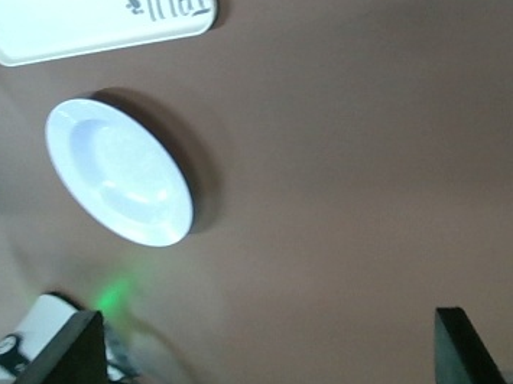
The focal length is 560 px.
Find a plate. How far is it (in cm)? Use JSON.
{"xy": [110, 162], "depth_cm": 72.7}
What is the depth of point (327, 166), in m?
0.564
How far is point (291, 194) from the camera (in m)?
0.611
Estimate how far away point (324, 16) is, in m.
0.476
